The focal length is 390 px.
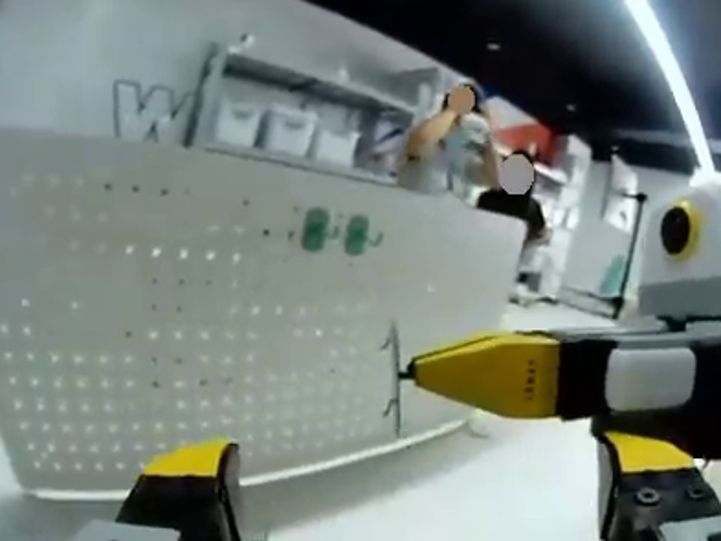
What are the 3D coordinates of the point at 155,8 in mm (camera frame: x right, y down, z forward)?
(-1517, -1779, 1990)

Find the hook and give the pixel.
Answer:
(393,375)

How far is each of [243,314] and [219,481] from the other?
0.29m

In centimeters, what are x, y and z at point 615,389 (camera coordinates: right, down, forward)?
(8.0, 3.9, 10.1)

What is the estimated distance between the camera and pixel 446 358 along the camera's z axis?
124 mm

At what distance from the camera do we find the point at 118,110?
6.956 feet

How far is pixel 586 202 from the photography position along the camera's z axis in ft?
15.52

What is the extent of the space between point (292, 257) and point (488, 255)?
312 mm

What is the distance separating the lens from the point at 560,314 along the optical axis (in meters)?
1.71

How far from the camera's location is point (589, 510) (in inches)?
16.16

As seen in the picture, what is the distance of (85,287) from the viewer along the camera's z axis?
10.94 inches

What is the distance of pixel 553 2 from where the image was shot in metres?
2.11

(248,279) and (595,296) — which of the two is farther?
(595,296)

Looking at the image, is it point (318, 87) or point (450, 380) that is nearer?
point (450, 380)

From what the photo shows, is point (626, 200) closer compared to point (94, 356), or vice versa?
point (94, 356)

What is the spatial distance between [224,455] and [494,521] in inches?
17.82

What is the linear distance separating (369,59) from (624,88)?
2627 mm

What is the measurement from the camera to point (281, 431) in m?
0.43

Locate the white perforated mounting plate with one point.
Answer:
[189,309]
